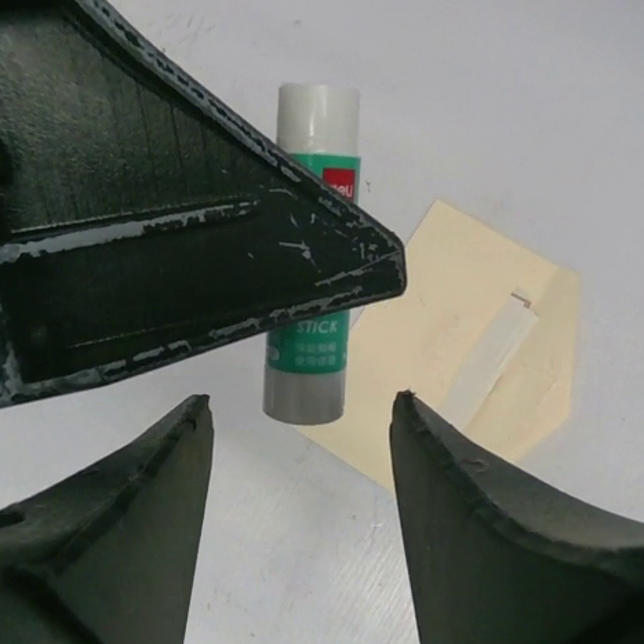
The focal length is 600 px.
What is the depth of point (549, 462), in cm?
43.2
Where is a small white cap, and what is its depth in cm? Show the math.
Location: (319, 106)
Opposite edges: (277, 117), (357, 121)
Apparent size = √((357 − 277)² + (121 − 117)²) = 80 px
True size ≈ 1.7 cm
Depth = focal length × true size ÷ apparent size = 600 × 1.7 ÷ 80 = 12.8 cm
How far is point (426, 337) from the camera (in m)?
0.459
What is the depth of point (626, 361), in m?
0.450
